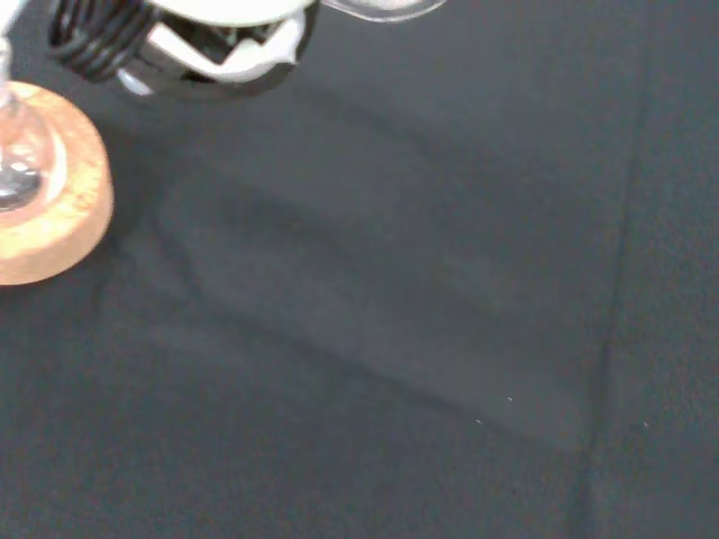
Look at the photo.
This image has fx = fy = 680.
The spot at pixel 495,455 — depth?
Approximately 30.7cm
I want to know how far the spot at pixel 566,462 is from the spot at pixel 98,335.
Approximately 21.2cm
How much distance separates the camera from the spot at pixel 566,462?
Approximately 31.5cm
Estimate the distance from the camera to the spot at pixel 356,463.
Approximately 28.9cm
Could you check if the spot at pixel 98,335 is closer to the camera than 37cm? (yes/no)
Yes
